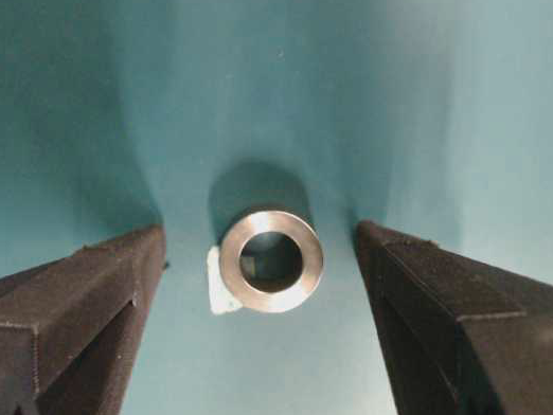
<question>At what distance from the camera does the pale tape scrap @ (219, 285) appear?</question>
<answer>16.2 cm</answer>
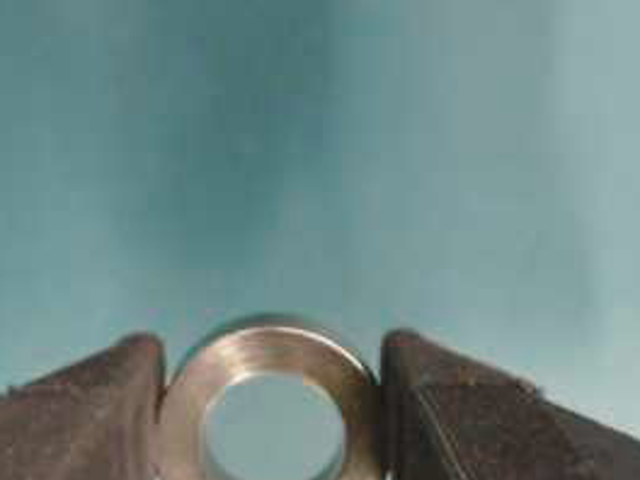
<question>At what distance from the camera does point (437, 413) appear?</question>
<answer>13.2 cm</answer>
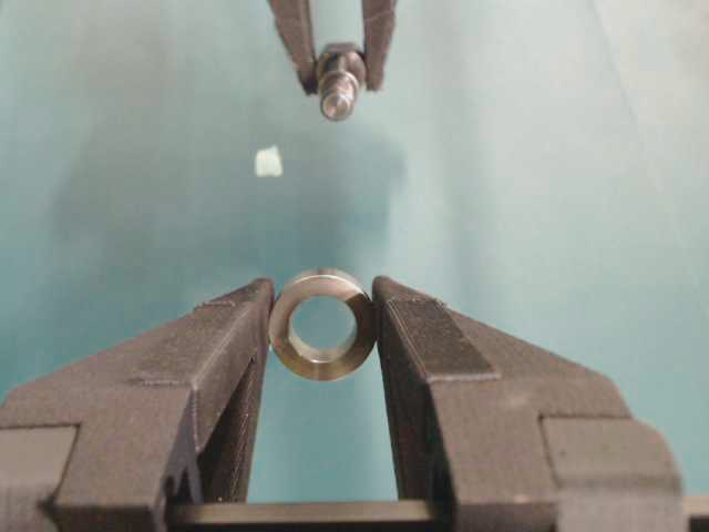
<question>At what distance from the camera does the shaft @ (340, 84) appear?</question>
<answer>21.3 cm</answer>
